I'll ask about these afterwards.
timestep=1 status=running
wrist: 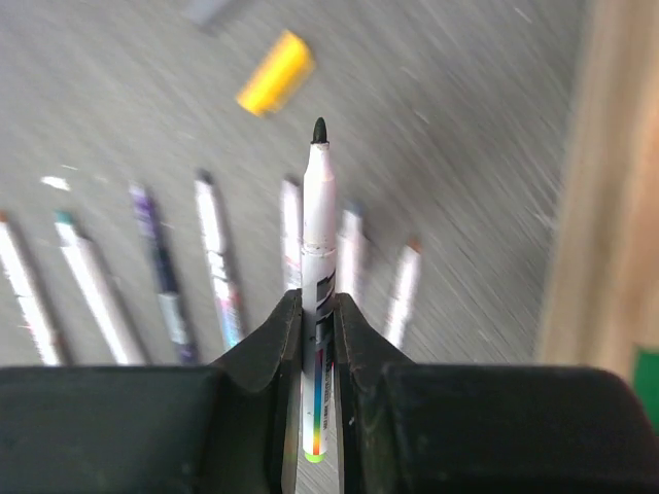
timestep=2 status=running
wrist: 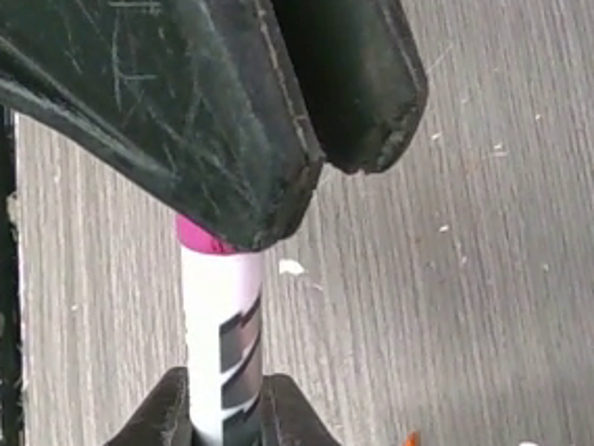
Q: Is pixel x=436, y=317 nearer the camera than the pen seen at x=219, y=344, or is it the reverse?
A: The pen seen at x=219, y=344
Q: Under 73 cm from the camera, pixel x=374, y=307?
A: Yep
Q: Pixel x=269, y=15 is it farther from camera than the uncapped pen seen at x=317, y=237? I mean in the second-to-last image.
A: Yep
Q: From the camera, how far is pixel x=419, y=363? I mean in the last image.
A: 28.6 cm
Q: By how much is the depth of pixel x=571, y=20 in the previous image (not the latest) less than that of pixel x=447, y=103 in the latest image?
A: 11.8 cm
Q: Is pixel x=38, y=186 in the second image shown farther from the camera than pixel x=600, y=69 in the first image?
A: Yep
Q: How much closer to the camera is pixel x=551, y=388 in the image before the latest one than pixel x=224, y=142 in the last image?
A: 4.8 cm
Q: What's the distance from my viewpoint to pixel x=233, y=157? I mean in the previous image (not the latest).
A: 21.6 cm
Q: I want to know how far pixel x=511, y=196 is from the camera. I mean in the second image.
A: 29.3 cm
